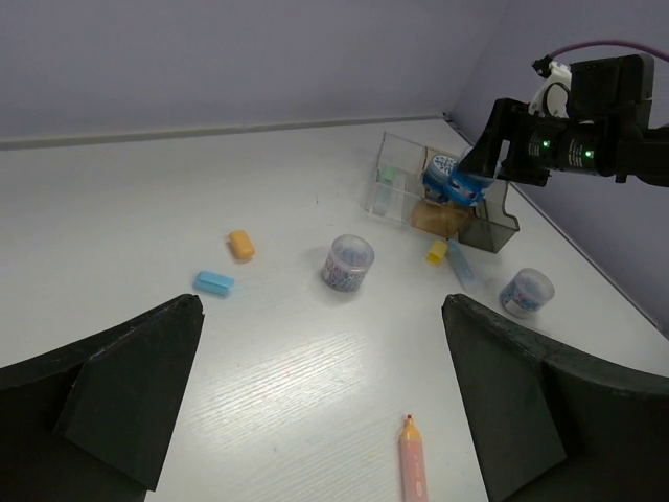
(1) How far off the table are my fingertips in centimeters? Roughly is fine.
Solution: 30 centimeters
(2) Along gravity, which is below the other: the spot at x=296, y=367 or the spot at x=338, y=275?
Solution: the spot at x=296, y=367
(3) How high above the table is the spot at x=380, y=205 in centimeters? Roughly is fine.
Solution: 2 centimeters
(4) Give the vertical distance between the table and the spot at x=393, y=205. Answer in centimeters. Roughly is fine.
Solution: 3 centimeters
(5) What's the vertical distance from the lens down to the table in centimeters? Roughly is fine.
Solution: 42 centimeters
